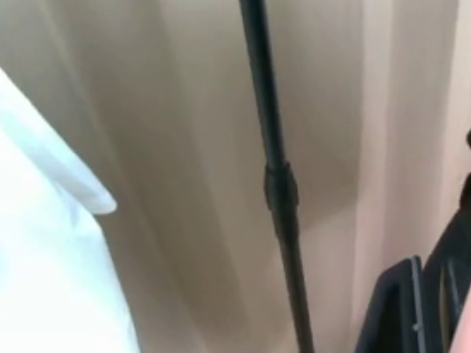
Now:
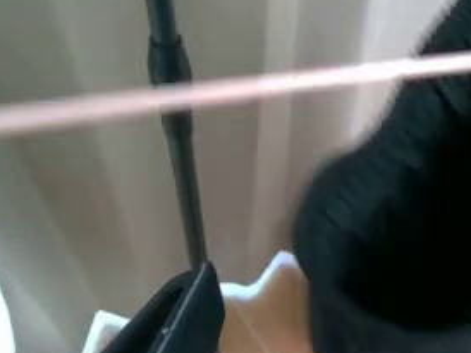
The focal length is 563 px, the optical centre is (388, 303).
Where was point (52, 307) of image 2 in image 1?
out of view
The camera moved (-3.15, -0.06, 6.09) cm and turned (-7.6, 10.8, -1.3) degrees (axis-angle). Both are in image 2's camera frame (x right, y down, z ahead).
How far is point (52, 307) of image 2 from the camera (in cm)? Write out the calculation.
Match in image 1: out of view, so can't triangulate
Depth by eye ≈ 104.7 cm
